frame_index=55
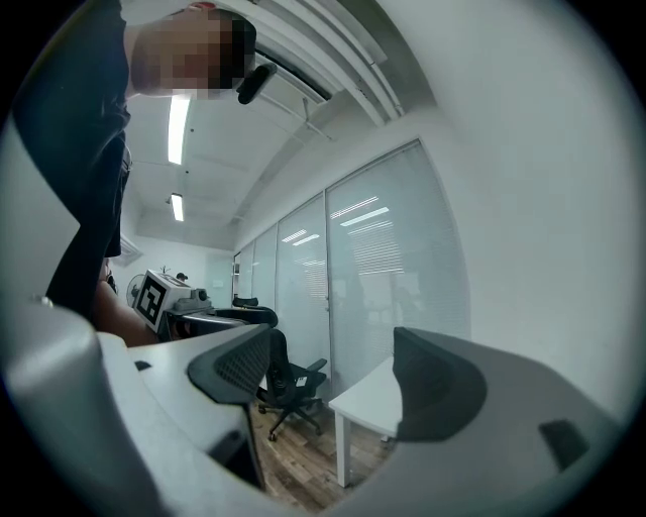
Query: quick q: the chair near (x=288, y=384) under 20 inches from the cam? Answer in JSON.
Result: {"value": false}
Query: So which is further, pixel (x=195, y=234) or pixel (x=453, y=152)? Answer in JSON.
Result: {"value": "pixel (x=195, y=234)"}
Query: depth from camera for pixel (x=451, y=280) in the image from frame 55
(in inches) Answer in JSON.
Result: {"value_in": 29.0}
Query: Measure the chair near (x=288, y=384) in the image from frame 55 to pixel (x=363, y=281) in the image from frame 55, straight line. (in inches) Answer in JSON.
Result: {"value_in": 37.9}
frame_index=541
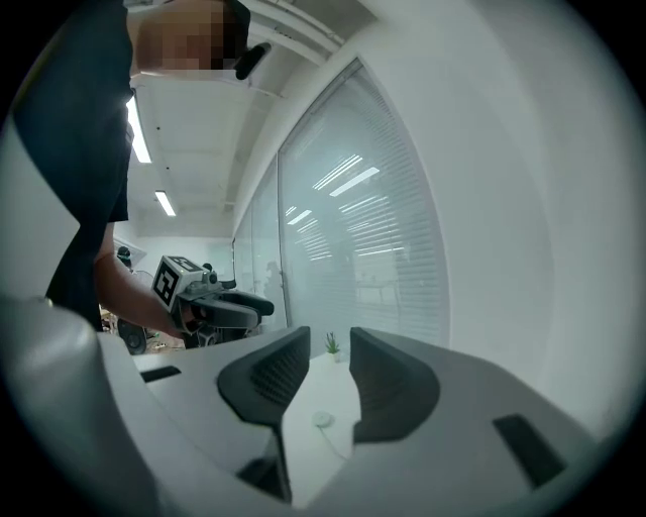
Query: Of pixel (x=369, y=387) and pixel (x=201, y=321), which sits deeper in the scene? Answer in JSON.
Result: {"value": "pixel (x=201, y=321)"}
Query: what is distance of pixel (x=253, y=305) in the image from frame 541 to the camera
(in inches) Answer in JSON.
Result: {"value_in": 9.6}
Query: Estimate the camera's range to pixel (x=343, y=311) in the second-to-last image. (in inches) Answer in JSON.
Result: {"value_in": 48.8}
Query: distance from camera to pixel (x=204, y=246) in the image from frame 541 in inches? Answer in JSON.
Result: {"value_in": 156.2}
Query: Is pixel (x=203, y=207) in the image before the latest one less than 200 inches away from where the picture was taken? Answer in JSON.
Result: {"value": true}
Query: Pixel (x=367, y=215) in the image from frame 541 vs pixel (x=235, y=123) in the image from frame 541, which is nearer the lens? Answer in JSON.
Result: {"value": "pixel (x=367, y=215) in the image from frame 541"}
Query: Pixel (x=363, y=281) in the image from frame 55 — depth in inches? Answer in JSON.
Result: {"value_in": 45.5}
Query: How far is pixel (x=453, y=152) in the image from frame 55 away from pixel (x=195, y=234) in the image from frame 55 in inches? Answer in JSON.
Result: {"value_in": 225.5}
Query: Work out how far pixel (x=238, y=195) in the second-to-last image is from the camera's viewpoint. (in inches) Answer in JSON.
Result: {"value_in": 129.9}
